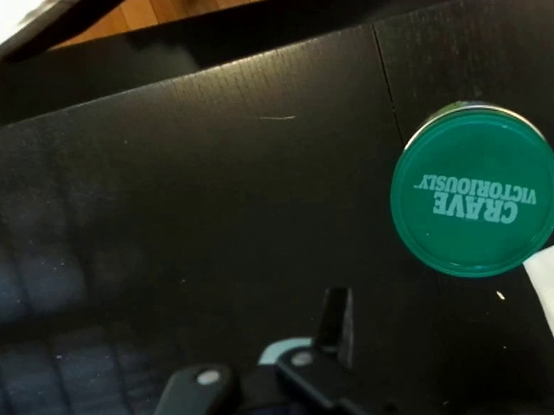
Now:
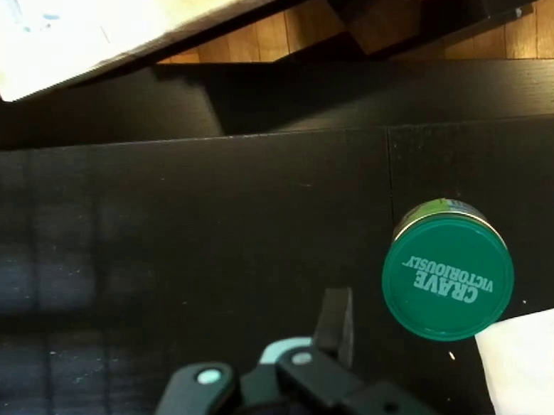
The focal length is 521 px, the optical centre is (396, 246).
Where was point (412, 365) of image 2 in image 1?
[455, 313]
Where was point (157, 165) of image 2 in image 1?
[116, 125]
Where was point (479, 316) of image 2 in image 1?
[525, 237]
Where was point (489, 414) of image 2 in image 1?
out of view
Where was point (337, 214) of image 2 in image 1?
[333, 146]
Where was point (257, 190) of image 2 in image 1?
[233, 134]
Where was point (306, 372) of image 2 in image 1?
on the gripper
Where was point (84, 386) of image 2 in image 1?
[99, 388]
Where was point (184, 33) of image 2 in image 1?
out of view
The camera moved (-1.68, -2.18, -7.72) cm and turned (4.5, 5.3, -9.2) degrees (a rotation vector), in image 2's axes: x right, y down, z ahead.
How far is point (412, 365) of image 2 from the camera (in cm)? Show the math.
Same point in image 1: (455, 313)
Lens distortion: small
With the camera's turn undone = (455, 313) rotated by (-4.5, -5.3, 9.2) degrees = (392, 359)
Disparity in x = 392 - 412 = -20 px
Pixels from centre = 392 - 396 = -4 px
Depth = (focal length · move right - pixels from centre · move ahead) / disparity = (521 · (-1.68) - (-4) · (-7.72)) / (-20) = (-875.28 - 30.88) / (-20) = -906.16 / (-20) = 45.3 cm
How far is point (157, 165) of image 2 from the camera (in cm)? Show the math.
Same point in image 1: (116, 125)
Lens distortion: small
With the camera's turn undone = (116, 125) rotated by (-4.5, -5.3, 9.2) degrees = (78, 114)
Disparity in x = 78 - 157 = -79 px
Pixels from centre = 78 - 396 = -318 px
Depth = (focal length · move right - pixels from centre · move ahead) / disparity = (521 · (-1.68) - (-318) · (-7.72)) / (-79) = (-875.28 - 2454.96) / (-79) = -3330.24 / (-79) = 42.2 cm
